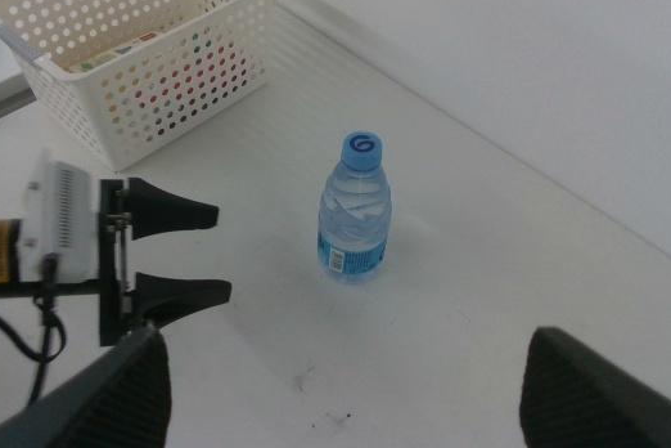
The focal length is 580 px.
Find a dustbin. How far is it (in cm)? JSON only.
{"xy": [163, 75], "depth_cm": 59.6}
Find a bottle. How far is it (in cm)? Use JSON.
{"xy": [355, 223], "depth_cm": 49.1}
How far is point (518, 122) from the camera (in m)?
0.665
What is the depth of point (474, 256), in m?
0.593
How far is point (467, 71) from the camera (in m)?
0.680
